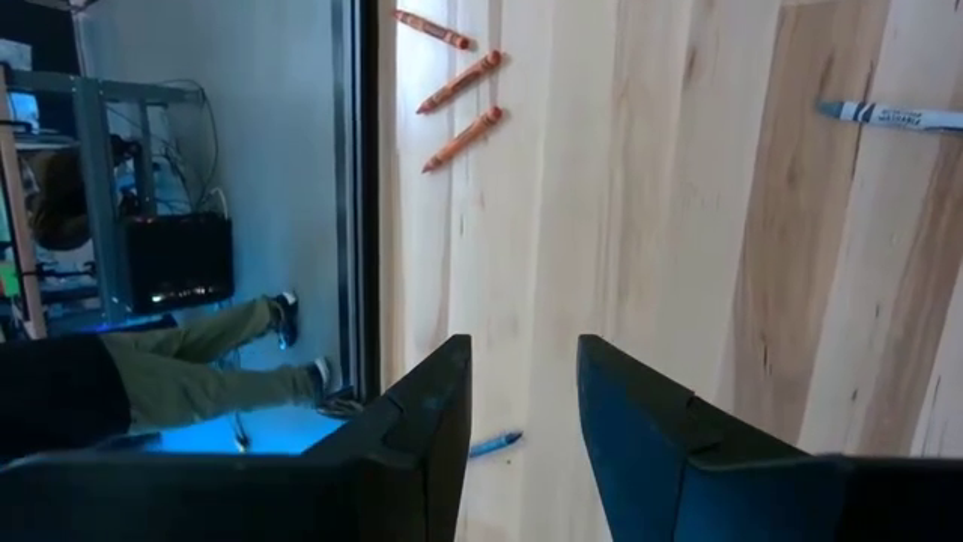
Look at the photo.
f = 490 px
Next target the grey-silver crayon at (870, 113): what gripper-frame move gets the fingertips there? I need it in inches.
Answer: 6.5 in to the right; 1.9 in up; 5.4 in forward
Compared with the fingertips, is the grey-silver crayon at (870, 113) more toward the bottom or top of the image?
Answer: top
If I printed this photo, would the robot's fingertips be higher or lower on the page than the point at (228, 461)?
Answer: higher
